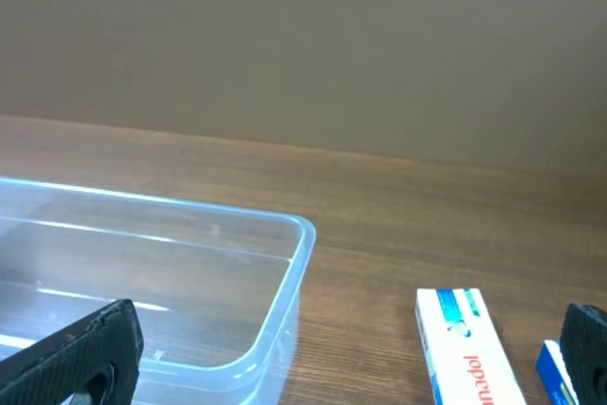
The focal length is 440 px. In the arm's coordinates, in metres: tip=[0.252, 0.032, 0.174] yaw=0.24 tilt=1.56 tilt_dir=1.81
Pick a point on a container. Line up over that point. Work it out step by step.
Container: pixel (49, 249)
Where the gripper would land: below the image
Error right in the image ≈ -0.231 m
Error up in the image ≈ 0.197 m
Image right, in the arm's axes = (cos(yaw), sin(yaw)) = (cos(0.24), sin(0.24)) = (0.971, 0.238)
Image up, in the arm's axes = (-sin(yaw), cos(yaw)) = (-0.238, 0.971)
Move = error right × image right + error up × image up = -0.231 × (0.971, 0.238) + 0.197 × (-0.238, 0.971) = (-0.271, 0.136) m
Target = tip + move = (0.252, 0.032) + (-0.271, 0.136) = (-0.019, 0.168) m
Distance to move = √((-0.271)² + 0.136²) = 0.303 m
Lined up before moving (within 0.02 m)? 0.303 ≥ 0.02, so no
